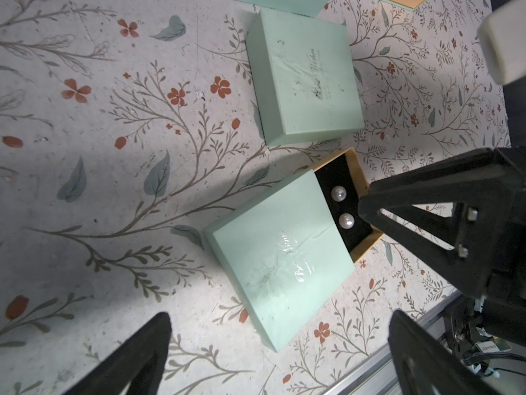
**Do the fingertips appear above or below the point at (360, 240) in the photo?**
Below

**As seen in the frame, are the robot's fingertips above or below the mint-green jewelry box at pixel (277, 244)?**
Below

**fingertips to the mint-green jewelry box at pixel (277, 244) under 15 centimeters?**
Yep

